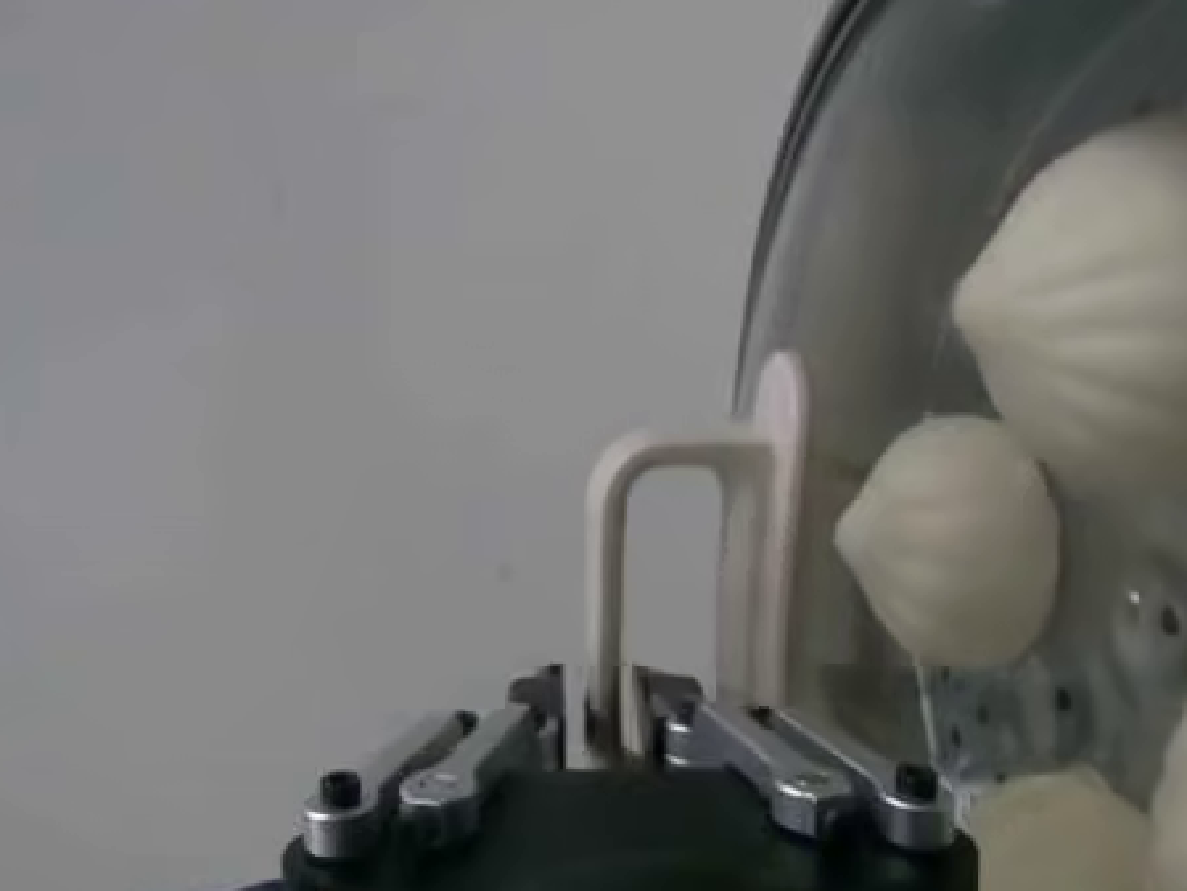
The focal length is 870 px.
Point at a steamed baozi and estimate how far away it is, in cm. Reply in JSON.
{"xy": [950, 522], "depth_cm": 24.5}
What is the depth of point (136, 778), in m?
0.57
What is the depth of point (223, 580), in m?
0.55
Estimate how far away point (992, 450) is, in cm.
25.0
